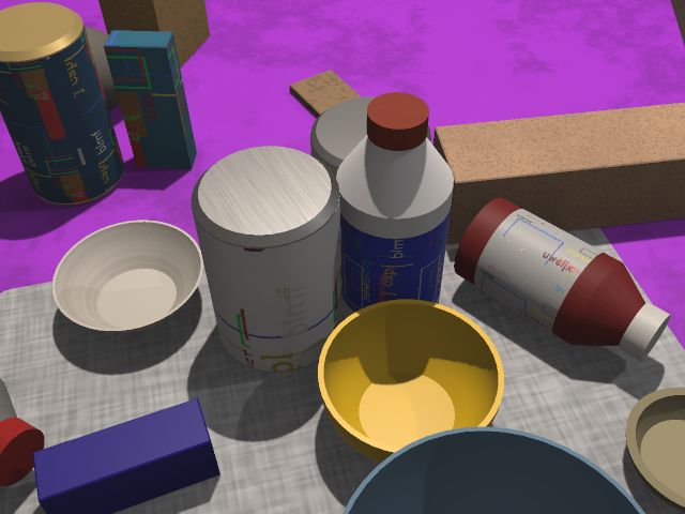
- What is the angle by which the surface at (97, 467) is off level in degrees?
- approximately 0°
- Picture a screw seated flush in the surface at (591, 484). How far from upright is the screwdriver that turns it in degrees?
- approximately 86°
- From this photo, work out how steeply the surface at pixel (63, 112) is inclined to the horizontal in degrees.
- approximately 90°
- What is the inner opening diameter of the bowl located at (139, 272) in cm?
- approximately 8 cm
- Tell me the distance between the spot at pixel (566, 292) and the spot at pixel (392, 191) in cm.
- approximately 12 cm
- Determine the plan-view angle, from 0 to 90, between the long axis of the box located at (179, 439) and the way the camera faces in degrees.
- approximately 69°
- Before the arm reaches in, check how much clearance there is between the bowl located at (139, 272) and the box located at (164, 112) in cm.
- approximately 8 cm
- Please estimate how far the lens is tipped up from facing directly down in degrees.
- approximately 43°
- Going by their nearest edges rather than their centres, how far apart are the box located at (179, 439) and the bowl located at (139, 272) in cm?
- approximately 6 cm
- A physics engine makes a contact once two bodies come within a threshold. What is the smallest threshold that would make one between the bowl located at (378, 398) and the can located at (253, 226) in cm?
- approximately 1 cm
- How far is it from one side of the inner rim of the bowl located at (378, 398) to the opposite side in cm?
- approximately 9 cm
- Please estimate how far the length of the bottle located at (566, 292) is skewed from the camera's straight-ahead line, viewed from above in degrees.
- approximately 47°
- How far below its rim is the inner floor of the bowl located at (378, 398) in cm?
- approximately 4 cm
